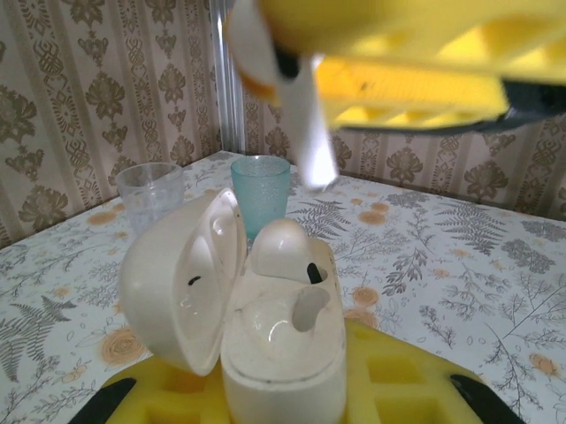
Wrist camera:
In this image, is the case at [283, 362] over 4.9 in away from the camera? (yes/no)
No

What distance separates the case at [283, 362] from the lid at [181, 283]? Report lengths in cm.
2.0 cm

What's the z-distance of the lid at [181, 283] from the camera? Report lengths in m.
0.054 m

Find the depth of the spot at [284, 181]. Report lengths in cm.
43.3 cm

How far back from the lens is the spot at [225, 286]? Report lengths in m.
0.069 m

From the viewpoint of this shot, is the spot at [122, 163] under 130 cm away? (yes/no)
Yes

